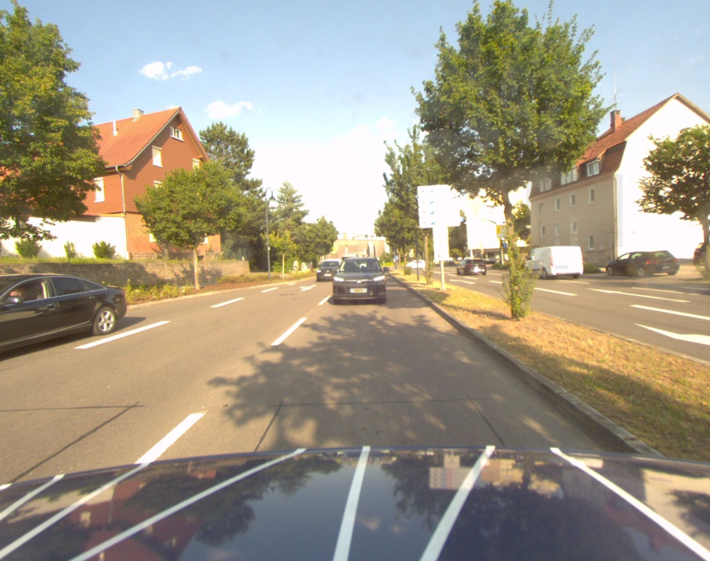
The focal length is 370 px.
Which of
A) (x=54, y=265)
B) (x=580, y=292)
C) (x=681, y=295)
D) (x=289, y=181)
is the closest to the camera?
(x=681, y=295)

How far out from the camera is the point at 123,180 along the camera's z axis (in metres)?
26.1

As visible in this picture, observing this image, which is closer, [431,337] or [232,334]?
[431,337]

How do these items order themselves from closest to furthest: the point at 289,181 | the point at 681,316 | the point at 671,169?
the point at 681,316 → the point at 671,169 → the point at 289,181

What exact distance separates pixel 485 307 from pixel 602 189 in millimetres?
23877

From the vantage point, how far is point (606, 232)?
2728 centimetres

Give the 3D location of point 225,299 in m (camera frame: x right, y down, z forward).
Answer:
(-5.97, 0.82, 17.29)

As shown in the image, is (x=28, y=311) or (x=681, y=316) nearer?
(x=28, y=311)

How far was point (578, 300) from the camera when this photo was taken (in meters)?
12.2

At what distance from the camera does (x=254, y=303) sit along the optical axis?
1503 centimetres

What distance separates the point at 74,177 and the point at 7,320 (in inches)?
220

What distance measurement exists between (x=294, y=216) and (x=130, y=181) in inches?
784

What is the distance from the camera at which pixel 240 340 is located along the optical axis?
8079 mm

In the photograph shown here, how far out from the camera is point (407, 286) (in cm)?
1903

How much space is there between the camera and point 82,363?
6.77m

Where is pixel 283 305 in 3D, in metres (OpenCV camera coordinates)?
(-2.71, 0.92, 14.28)

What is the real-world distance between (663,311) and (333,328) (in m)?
8.78

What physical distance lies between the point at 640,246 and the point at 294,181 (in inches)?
1450

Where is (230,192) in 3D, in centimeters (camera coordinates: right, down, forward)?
(-669, -473, 1981)

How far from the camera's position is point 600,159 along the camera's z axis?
27390 mm

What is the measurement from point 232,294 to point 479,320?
1430 centimetres

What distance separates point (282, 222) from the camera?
1809 inches

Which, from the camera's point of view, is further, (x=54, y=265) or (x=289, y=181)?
(x=289, y=181)
